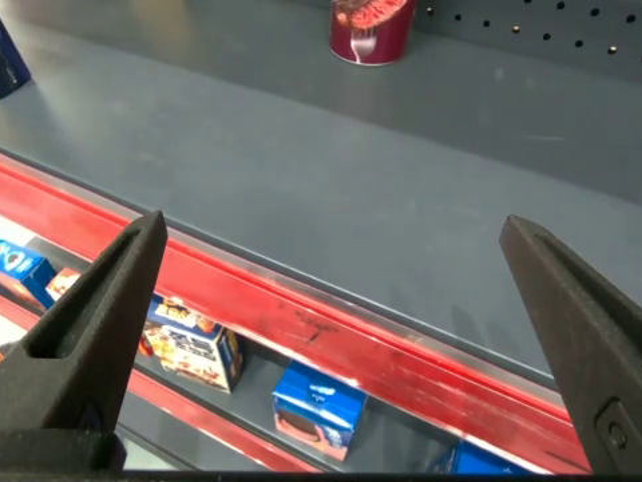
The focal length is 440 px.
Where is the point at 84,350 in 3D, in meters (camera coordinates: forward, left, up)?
(0.074, 0.041, -0.019)

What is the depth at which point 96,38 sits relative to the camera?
1.300 feet

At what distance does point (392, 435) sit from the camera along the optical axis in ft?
1.926

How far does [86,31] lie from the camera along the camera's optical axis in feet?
1.327

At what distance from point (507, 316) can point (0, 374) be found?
0.800 ft

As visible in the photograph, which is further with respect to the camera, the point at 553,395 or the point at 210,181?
the point at 210,181

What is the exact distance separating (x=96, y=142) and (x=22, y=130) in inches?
2.31

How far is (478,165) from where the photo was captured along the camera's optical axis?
1.071ft

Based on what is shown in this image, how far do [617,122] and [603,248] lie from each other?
0.154 meters

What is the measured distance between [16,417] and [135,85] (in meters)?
0.346

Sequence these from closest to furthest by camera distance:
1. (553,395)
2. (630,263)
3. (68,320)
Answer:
(68,320)
(553,395)
(630,263)

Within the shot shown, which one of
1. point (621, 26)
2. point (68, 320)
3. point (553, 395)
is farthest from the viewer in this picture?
point (621, 26)

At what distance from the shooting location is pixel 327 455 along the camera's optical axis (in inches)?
21.99

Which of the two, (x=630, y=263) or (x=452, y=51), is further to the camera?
(x=452, y=51)

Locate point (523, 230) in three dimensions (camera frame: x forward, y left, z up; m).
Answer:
(0.114, -0.052, 0.003)

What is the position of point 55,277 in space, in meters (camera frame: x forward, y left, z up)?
(0.611, 0.384, -0.053)

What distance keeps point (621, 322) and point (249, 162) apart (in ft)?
0.841

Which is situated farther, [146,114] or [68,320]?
[146,114]

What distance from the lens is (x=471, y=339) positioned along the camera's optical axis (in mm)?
244

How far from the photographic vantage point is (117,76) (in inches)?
14.08

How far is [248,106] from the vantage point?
345 millimetres

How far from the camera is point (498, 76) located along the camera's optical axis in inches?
15.89

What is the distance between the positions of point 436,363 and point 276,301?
0.099 m
